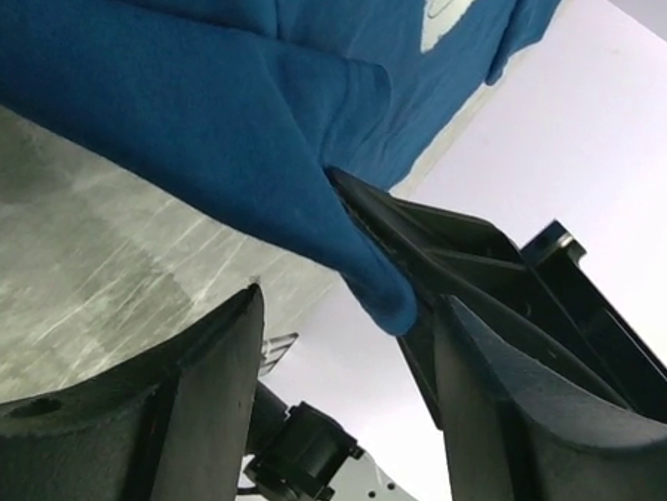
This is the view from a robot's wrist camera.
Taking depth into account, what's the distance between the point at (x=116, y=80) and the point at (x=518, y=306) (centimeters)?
I get 14.1 cm.
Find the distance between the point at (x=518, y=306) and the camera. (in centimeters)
Estimated at 19.5 cm.
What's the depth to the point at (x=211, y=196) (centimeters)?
Roughly 14.5 cm from the viewpoint.
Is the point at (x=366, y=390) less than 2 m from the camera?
yes
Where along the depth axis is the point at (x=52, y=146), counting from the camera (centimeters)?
Roughly 14.6 cm.
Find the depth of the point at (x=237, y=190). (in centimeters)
Close to 14.7 cm.
